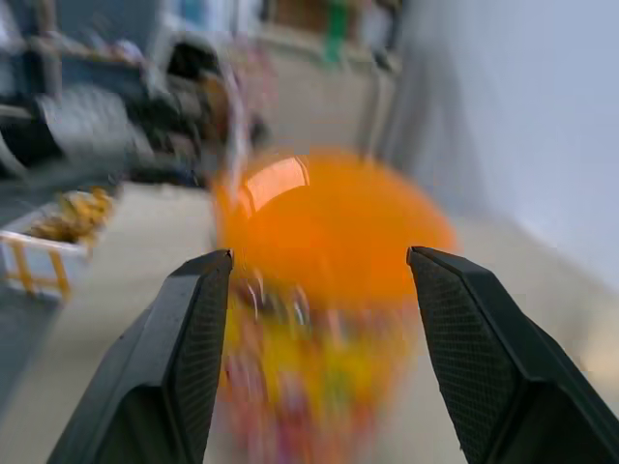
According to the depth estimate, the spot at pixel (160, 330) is 6.5 cm from the camera.
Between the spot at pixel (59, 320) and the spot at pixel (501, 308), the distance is 38.4 cm.
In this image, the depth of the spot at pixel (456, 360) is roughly 7.5 cm.
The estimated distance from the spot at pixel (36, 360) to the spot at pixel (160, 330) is 32.0 cm.
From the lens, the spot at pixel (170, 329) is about 6.4 cm away.
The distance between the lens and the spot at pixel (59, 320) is 34.4 cm.
